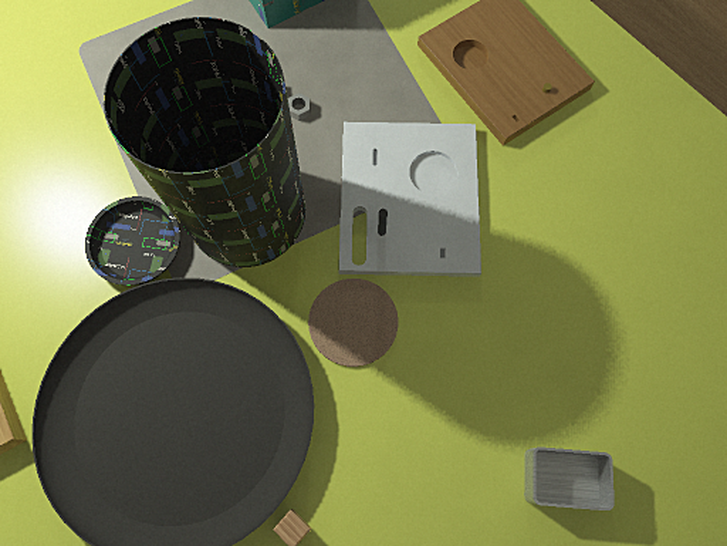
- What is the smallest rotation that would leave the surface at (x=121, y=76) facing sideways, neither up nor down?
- 1 degree
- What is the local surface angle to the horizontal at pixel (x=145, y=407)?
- 0 degrees
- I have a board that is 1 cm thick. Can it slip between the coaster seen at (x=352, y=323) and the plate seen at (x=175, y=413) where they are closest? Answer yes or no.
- Yes
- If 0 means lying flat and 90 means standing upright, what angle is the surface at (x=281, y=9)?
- 90 degrees
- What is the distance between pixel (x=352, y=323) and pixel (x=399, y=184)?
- 16 cm
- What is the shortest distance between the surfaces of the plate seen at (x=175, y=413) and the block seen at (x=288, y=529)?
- 1 cm
